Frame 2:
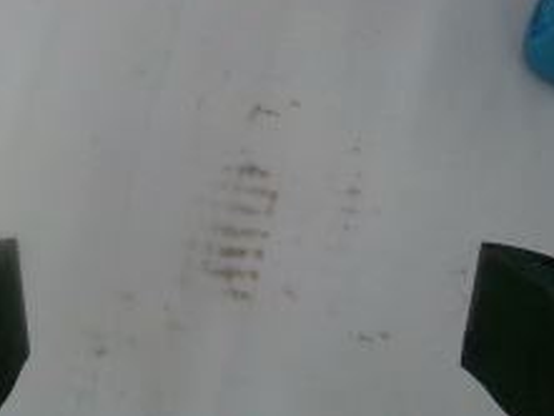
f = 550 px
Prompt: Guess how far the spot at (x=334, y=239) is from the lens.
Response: 292 millimetres

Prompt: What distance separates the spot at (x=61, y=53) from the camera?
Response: 298 millimetres

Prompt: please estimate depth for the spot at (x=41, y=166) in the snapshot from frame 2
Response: 287 millimetres

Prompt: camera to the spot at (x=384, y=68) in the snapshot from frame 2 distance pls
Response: 309 millimetres

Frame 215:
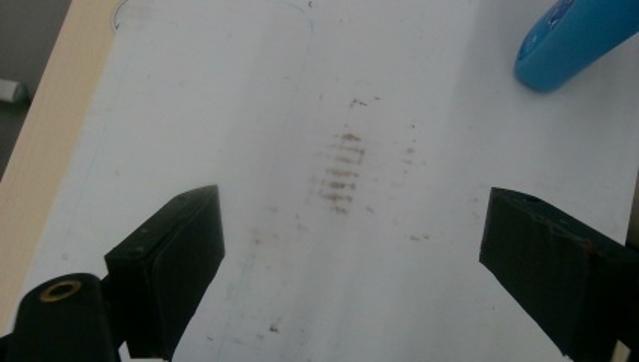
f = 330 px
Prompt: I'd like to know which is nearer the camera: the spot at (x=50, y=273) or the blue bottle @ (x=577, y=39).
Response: The blue bottle @ (x=577, y=39)

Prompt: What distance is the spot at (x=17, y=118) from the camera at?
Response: 1179 millimetres

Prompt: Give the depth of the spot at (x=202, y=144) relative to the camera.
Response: 311 millimetres

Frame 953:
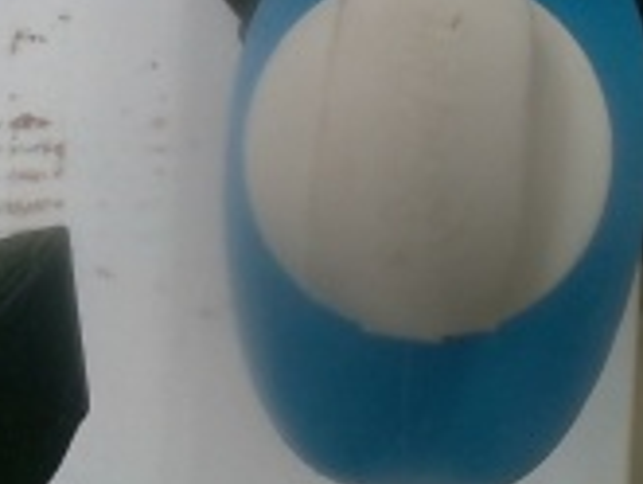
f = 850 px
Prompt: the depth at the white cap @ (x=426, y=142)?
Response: 77 millimetres

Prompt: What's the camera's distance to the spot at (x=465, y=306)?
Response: 83 millimetres

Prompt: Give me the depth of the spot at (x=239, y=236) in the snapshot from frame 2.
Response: 288 millimetres

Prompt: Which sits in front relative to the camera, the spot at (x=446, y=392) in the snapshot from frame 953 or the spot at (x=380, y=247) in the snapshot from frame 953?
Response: The spot at (x=380, y=247) in the snapshot from frame 953

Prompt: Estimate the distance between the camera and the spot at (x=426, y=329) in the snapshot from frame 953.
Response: 87 millimetres

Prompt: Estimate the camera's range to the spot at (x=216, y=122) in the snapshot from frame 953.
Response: 331 millimetres

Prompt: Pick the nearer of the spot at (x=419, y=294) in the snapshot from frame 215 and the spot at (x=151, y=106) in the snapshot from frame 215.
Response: The spot at (x=419, y=294) in the snapshot from frame 215

